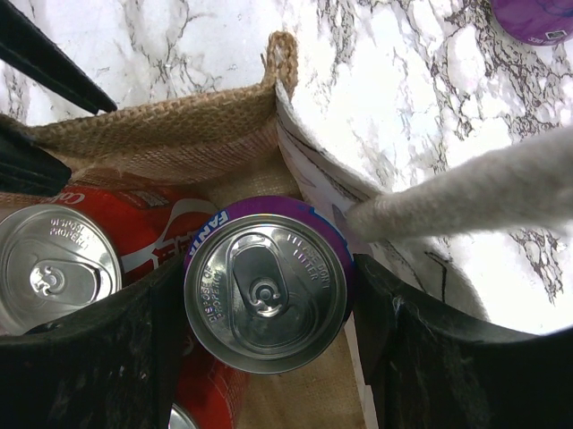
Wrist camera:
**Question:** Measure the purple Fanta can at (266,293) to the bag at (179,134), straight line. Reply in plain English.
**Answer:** Roughly 56 mm in a straight line.

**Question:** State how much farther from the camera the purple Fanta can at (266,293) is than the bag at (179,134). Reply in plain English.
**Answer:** by 22 mm

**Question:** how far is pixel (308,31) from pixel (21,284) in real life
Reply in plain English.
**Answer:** ~202 mm

